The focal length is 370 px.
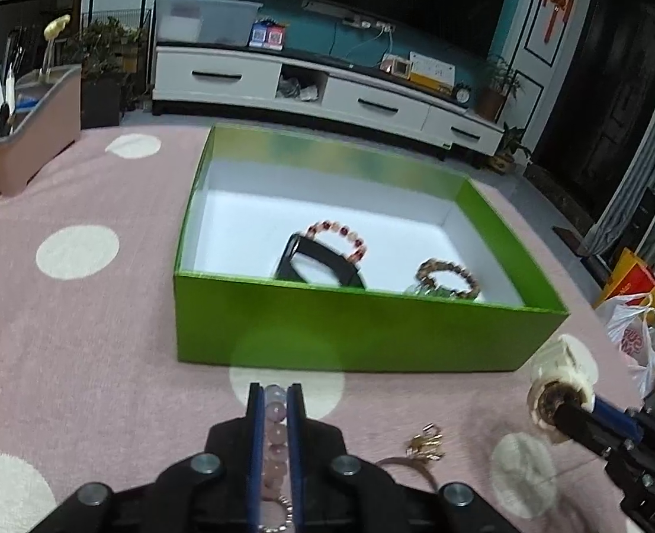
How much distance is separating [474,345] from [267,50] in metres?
1.735

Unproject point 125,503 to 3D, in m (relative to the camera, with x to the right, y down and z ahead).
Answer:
(-0.044, 0.054, 0.060)

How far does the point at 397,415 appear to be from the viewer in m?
0.218

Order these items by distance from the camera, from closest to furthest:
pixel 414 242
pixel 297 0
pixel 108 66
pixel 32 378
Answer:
pixel 32 378
pixel 414 242
pixel 108 66
pixel 297 0

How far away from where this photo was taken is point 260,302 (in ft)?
0.573

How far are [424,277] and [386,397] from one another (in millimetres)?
133

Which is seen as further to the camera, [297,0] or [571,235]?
[571,235]

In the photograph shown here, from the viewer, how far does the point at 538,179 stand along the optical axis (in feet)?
8.304

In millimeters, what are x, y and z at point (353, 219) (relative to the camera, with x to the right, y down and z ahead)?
(28, -49, 378)

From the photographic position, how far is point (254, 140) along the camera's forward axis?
321mm

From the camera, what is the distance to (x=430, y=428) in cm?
19.5

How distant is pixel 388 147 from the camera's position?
6.514ft

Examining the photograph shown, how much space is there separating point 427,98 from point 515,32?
1.003m

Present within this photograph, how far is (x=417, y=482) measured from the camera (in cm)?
18.4

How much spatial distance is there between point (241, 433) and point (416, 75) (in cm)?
230.8

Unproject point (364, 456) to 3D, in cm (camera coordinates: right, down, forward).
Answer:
(2.4, 10.8, 18.9)

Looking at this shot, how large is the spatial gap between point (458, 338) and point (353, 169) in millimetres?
204

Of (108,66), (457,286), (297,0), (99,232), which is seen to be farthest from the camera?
(297,0)

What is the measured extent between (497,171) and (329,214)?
2.476m

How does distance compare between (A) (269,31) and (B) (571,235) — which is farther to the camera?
(B) (571,235)

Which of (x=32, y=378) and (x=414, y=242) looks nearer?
(x=32, y=378)

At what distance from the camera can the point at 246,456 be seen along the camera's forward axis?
0.078 meters

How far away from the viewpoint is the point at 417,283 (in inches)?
12.69
